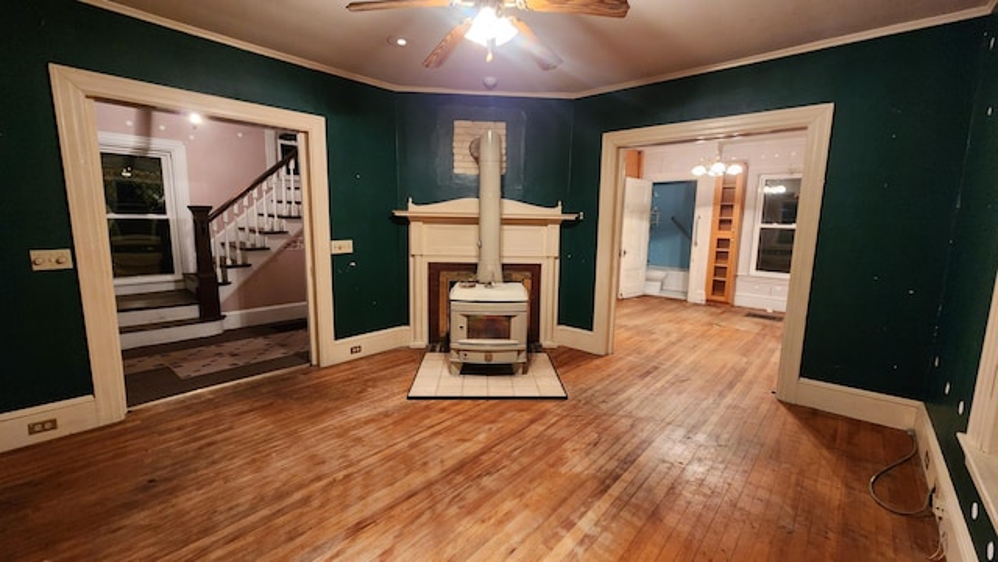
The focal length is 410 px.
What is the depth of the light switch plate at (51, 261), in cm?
234.6
